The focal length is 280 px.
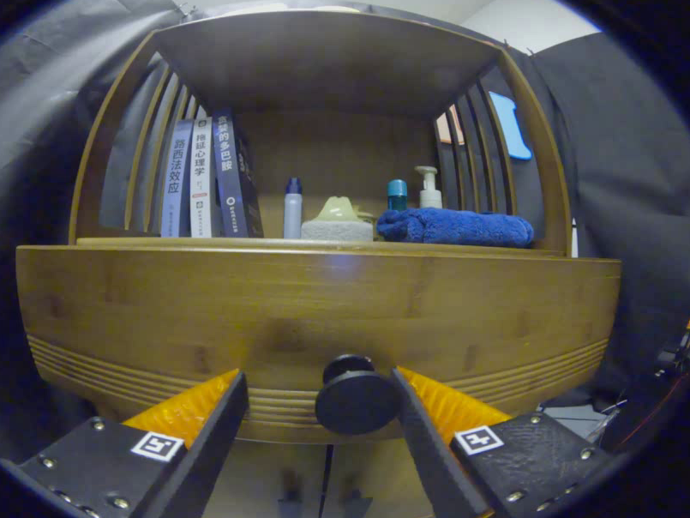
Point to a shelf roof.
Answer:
(320, 52)

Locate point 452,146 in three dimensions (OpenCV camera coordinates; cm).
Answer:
(23.3, -27.5, 52.5)

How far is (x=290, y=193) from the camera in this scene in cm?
48.0

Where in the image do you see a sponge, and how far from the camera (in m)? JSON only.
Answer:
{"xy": [337, 219], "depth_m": 0.277}

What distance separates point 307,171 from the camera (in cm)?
56.7

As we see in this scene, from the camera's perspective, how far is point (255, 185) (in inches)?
21.64

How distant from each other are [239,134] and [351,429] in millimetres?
517

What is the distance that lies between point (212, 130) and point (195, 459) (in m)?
0.500

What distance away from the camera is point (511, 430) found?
0.218ft

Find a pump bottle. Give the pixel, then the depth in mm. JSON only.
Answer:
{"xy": [429, 188], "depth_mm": 517}

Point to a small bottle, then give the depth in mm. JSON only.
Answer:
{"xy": [293, 208], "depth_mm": 471}

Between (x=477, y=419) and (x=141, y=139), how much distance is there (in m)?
0.486

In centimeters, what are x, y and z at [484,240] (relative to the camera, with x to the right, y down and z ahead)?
(16.3, -2.6, 29.8)

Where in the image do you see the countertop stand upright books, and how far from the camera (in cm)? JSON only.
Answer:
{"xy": [204, 177], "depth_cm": 38.9}

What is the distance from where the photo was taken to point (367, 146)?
58.5 centimetres

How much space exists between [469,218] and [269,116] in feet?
1.713

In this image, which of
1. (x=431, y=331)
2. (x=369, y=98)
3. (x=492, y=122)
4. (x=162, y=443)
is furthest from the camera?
(x=369, y=98)

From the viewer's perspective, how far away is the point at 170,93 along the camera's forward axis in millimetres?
323

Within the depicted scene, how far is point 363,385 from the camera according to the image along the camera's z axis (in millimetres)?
119

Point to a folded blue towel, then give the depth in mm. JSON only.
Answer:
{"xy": [455, 227], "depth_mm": 293}

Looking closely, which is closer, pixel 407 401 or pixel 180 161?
pixel 407 401

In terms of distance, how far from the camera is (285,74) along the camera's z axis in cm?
40.5

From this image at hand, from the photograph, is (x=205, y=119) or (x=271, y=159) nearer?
(x=205, y=119)
